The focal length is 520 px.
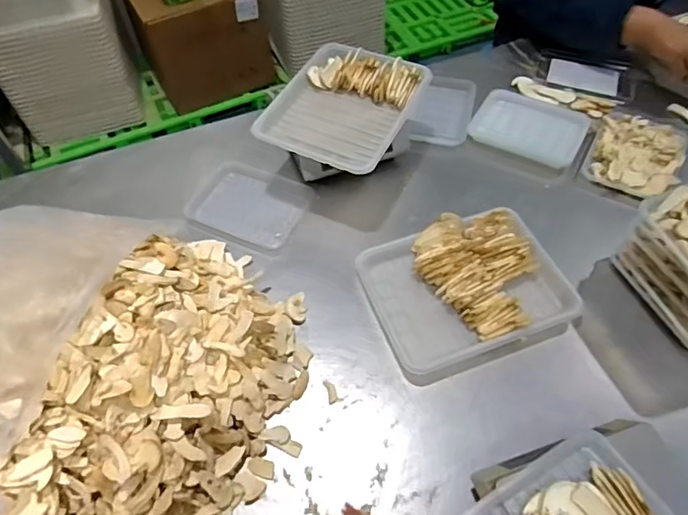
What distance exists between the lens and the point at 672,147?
86.7 cm

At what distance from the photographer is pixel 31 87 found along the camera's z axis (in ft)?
6.045

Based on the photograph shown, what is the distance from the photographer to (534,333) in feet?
2.245

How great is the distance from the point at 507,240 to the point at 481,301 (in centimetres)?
11.4

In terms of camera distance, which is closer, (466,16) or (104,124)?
(104,124)

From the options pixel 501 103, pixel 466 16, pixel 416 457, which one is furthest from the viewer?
pixel 466 16

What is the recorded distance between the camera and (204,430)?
1.933 ft

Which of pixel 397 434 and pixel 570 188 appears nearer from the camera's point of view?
pixel 397 434

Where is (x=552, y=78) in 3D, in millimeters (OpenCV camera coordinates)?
(418, -359, 1041)

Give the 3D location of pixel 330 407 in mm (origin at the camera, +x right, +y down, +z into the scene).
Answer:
(-18, 190, 657)

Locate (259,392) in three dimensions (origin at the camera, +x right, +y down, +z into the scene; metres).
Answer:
(-0.104, 0.167, 0.643)

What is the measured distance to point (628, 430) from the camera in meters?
0.557

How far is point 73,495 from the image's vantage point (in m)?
0.520

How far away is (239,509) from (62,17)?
1784mm

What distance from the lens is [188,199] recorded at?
0.863 metres

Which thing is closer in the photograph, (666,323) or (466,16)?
(666,323)

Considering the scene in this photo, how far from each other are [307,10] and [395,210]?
4.725 feet

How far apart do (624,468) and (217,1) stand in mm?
1920

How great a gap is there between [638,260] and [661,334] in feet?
0.336

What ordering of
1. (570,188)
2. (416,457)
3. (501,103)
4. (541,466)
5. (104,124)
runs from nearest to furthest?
(541,466) < (416,457) < (570,188) < (501,103) < (104,124)

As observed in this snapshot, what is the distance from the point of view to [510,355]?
68.3cm

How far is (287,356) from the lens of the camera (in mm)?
691

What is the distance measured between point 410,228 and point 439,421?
31.8cm
